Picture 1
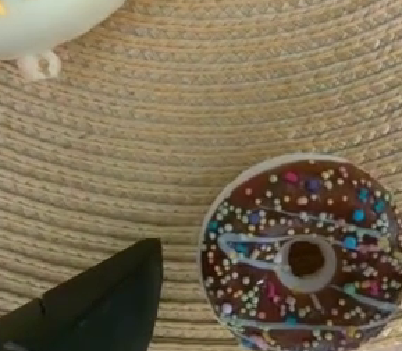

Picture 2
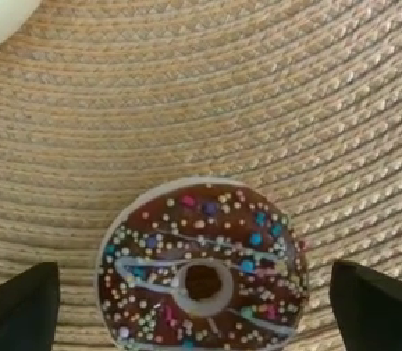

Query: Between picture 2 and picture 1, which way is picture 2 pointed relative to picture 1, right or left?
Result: Right
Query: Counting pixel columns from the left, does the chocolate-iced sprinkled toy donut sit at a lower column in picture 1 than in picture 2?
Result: No
